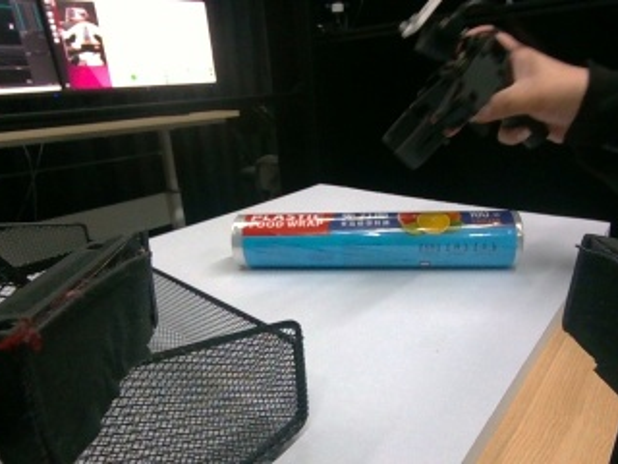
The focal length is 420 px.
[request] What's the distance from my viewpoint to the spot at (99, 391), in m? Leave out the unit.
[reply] 0.073
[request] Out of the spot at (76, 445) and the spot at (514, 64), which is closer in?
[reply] spot at (76, 445)
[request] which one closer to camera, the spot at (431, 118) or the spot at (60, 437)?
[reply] spot at (60, 437)
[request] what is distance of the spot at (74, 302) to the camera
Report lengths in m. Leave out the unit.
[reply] 0.065
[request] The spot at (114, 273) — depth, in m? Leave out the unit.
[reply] 0.076
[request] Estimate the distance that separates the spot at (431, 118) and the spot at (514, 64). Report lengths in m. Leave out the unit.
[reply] 0.094
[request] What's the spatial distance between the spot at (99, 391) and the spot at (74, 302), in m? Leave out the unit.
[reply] 0.018
